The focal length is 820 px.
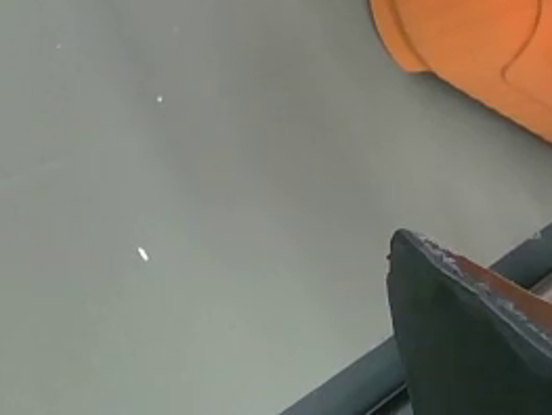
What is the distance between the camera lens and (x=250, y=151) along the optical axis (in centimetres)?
50.1

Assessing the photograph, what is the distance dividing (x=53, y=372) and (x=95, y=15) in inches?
7.76

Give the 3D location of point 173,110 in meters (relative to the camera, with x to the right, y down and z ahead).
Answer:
(-0.060, -0.057, 0.473)

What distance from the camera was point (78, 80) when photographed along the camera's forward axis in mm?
439

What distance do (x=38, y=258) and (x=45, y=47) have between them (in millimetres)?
115

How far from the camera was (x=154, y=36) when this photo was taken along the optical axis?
1.548 feet

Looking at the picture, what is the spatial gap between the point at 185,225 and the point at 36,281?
9.5 cm

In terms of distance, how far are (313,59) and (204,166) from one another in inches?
4.54

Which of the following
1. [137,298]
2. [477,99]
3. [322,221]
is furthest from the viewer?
[477,99]

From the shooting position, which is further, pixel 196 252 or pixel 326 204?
pixel 326 204

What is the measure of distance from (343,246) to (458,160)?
0.126 meters

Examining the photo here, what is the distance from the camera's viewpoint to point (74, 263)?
425 millimetres

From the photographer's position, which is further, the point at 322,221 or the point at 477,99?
the point at 477,99

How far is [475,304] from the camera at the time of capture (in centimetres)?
11.6

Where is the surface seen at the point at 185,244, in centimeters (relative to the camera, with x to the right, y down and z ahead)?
(-5.2, 2.1, 46.7)

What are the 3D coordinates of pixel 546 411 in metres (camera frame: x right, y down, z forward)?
(0.029, 0.022, 0.097)

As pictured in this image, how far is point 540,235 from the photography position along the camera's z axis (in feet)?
2.120

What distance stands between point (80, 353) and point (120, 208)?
80mm

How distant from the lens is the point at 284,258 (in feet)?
1.659

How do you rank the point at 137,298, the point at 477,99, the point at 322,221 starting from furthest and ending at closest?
the point at 477,99, the point at 322,221, the point at 137,298

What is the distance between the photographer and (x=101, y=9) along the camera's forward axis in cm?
45.4

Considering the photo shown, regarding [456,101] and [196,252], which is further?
[456,101]

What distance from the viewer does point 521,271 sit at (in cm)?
62.8
